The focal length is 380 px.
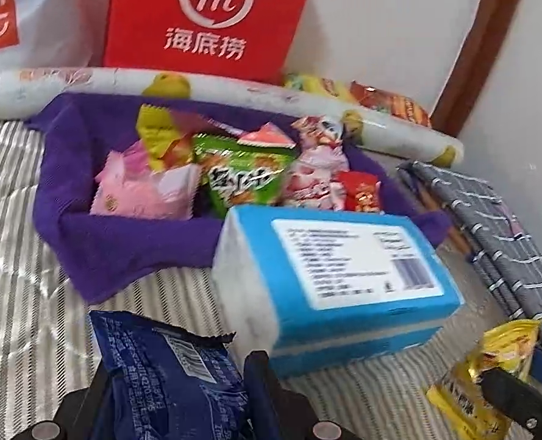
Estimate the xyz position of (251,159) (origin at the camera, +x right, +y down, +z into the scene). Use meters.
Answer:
(-0.013, -0.043, 0.267)

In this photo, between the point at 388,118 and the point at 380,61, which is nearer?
the point at 388,118

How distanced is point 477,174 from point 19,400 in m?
0.854

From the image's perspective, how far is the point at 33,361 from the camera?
0.512 ft

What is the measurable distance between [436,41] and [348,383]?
0.713m

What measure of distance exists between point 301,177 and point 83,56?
28.9 cm

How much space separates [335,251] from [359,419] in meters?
0.103

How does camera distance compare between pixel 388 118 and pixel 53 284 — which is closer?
pixel 53 284

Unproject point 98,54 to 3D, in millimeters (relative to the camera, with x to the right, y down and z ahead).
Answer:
(-198, -211, 394)

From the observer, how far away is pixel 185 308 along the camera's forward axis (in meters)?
0.221

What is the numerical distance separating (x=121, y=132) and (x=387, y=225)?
263 millimetres

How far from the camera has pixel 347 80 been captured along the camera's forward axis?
657 millimetres

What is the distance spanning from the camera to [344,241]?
0.750ft

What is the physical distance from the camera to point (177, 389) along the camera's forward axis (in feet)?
0.294

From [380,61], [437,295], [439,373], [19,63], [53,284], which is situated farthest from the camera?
[380,61]

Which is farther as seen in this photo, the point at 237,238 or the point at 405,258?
the point at 405,258

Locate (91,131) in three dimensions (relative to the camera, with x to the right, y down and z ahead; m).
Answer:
(-0.170, -0.091, 0.330)

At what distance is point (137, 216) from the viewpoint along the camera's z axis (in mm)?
224

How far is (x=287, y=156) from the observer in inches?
10.45

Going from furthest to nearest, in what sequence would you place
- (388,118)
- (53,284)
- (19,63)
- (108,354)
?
(388,118)
(19,63)
(53,284)
(108,354)

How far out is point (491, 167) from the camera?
2.302 feet

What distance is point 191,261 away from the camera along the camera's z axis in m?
0.240

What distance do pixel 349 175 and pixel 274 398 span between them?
0.902 ft
